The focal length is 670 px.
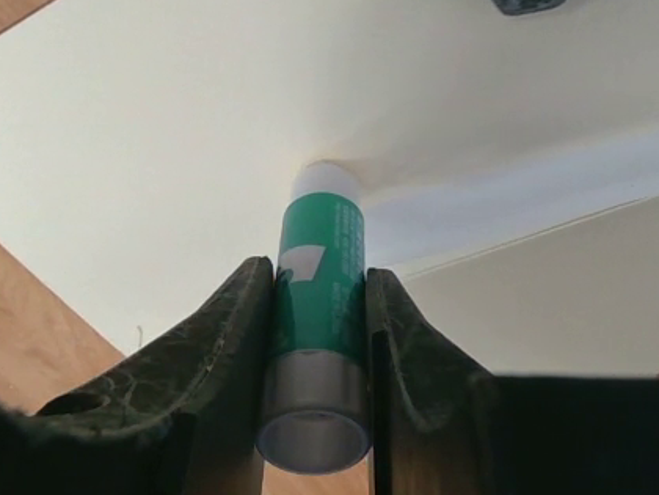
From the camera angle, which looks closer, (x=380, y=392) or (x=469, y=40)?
(x=380, y=392)

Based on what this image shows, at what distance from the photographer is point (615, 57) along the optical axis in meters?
0.142

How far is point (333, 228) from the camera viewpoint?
0.147 meters

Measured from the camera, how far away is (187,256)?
198 millimetres

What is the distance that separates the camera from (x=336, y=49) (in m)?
0.149

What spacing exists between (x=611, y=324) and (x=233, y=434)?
0.448 ft

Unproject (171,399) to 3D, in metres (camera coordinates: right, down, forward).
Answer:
(-0.018, 0.018, 0.081)

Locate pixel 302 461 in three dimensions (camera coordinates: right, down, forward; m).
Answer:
(-0.005, 0.036, 0.118)

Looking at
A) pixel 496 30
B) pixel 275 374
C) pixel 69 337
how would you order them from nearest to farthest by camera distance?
1. pixel 275 374
2. pixel 496 30
3. pixel 69 337

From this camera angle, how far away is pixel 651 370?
20.8 cm

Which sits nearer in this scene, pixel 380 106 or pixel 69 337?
pixel 380 106

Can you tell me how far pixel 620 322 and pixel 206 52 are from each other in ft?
0.454

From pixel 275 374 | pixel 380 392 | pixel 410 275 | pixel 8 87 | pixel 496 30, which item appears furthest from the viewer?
pixel 410 275

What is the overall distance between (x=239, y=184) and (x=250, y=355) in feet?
0.240

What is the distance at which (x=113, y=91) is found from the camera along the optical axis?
0.163 m

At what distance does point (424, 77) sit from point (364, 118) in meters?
0.018

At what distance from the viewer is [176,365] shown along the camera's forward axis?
0.302 feet

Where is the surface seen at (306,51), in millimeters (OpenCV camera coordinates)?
(-5, -44, 150)

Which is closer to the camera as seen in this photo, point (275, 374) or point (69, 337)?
point (275, 374)

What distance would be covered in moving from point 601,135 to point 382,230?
61mm

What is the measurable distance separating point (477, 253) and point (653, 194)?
4.7 cm

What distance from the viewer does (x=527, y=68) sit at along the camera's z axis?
14.6cm

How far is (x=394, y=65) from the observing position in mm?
150
